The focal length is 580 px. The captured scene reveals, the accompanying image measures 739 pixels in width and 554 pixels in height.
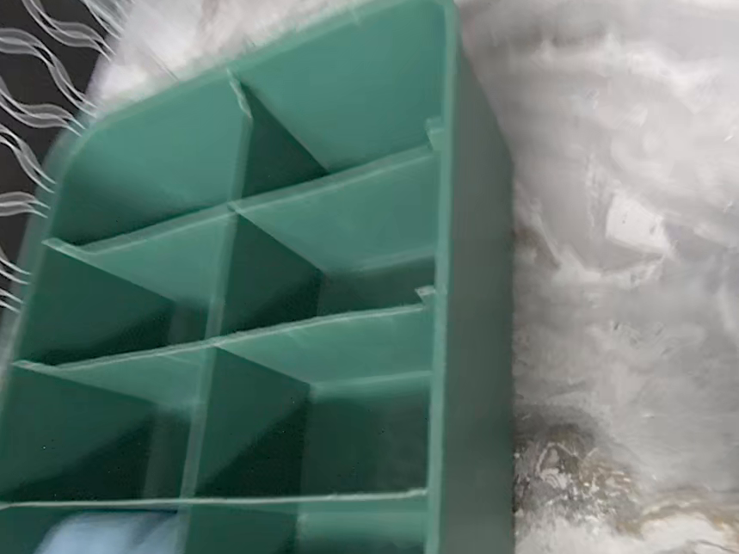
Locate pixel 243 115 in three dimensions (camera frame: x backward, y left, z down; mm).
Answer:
(-301, 56, -69)

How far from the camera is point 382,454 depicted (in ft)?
0.878

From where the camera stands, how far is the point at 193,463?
242 millimetres

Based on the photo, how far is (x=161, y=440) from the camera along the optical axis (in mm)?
354

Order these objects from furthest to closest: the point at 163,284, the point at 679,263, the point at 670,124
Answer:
the point at 163,284 > the point at 670,124 > the point at 679,263

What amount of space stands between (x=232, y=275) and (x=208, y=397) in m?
0.052

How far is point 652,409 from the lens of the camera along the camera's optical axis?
205mm

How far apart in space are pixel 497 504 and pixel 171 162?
25.0 centimetres

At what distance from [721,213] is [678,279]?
1.20 inches

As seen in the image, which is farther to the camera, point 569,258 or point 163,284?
point 163,284

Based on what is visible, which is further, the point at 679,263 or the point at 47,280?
the point at 47,280

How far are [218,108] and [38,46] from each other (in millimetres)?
371

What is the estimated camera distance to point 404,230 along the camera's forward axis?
10.74 inches

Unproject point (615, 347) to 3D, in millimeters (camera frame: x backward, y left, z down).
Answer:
(-223, -101, 27)

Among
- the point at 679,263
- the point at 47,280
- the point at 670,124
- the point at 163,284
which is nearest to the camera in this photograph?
the point at 679,263

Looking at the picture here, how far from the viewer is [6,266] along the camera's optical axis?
0.566m

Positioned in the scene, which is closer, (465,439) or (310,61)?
(465,439)

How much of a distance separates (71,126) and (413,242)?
453mm

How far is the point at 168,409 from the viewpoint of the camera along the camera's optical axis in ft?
1.171

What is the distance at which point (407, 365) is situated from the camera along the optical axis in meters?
0.260

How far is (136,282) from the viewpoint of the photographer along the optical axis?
1.187ft

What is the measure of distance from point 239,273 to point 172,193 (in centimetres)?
11.4

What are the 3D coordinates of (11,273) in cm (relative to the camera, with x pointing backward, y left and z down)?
(-56.8, 30.0, 0.3)
